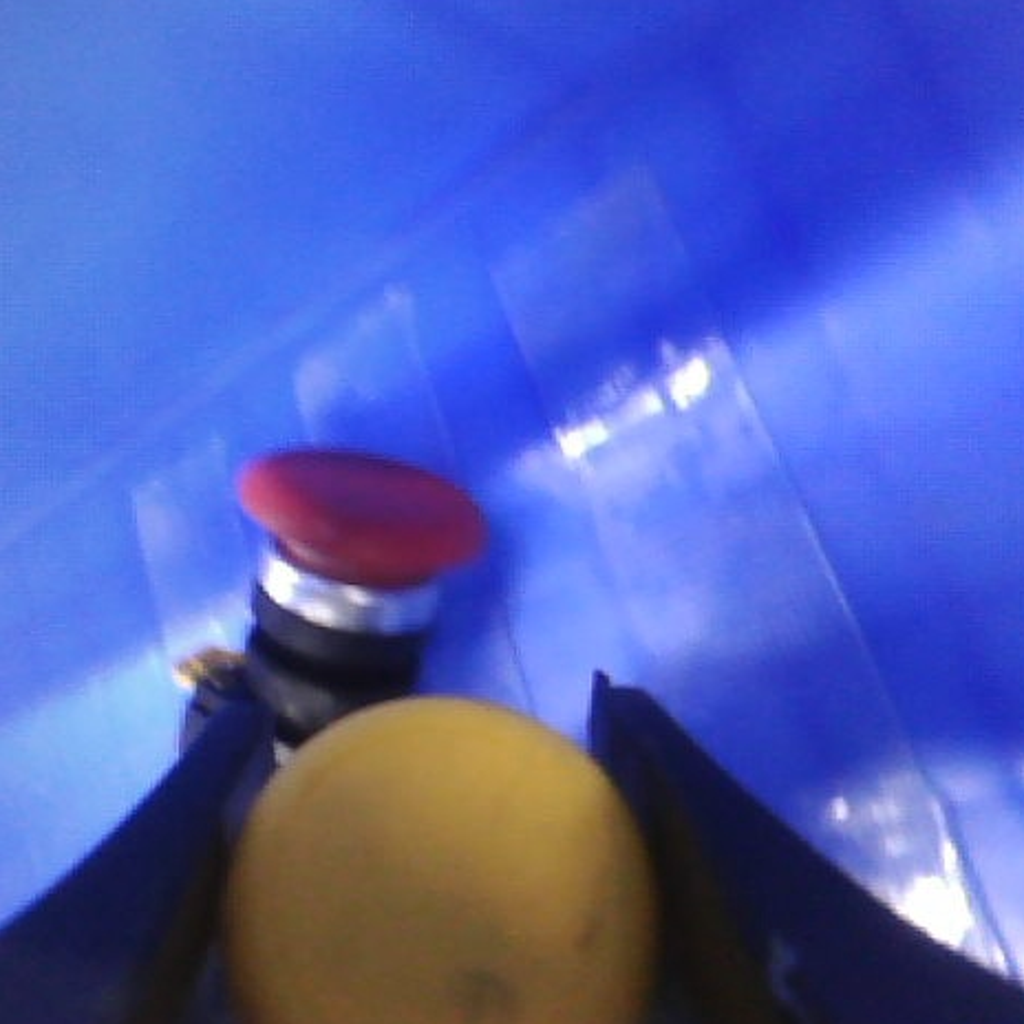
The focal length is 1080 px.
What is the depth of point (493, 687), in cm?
18.1
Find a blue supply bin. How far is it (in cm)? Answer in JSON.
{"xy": [731, 274], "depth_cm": 15.8}
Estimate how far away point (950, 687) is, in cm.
13.6
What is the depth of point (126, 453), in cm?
24.4
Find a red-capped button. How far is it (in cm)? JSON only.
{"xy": [358, 517], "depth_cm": 16.0}
